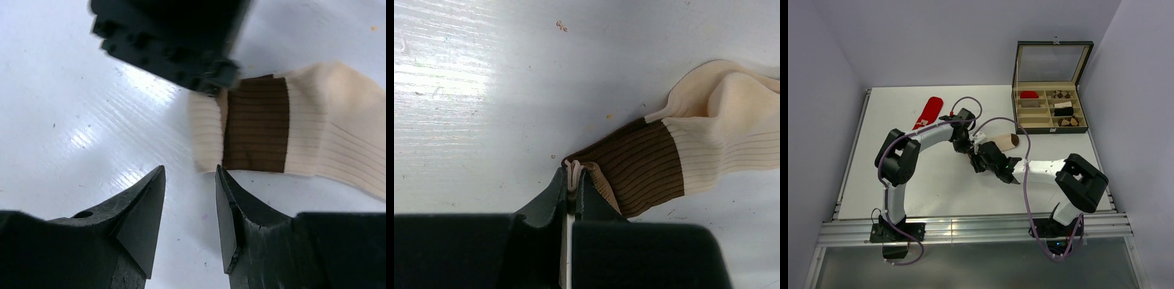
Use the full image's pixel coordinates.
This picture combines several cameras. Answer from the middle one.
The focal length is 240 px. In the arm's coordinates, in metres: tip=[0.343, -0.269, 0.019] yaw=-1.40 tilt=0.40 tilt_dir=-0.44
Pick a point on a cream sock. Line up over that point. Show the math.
Cream sock: pixel (732, 129)
Going straight down, the gripper lands at: (573, 164)
Gap right in the image ≈ 0.097 m
Gap up in the image ≈ 0.026 m
Image right, in the arm's axes = (cos(yaw), sin(yaw)) = (cos(-1.40), sin(-1.40)) = (0.170, -0.985)
Image up, in the arm's axes = (-sin(yaw), cos(yaw)) = (0.985, 0.170)
Move = gap right × image right + gap up × image up = 0.097 × (0.170, -0.985) + 0.026 × (0.985, 0.170) = (0.042, -0.091) m
New position = tip + move = (0.343, -0.269) + (0.042, -0.091) = (0.385, -0.360) m
Length of the move = √(0.042² + (-0.091)²) = 0.100 m
Lined up to begin with (within 0.02 m)? 0.100 ≥ 0.02, so no
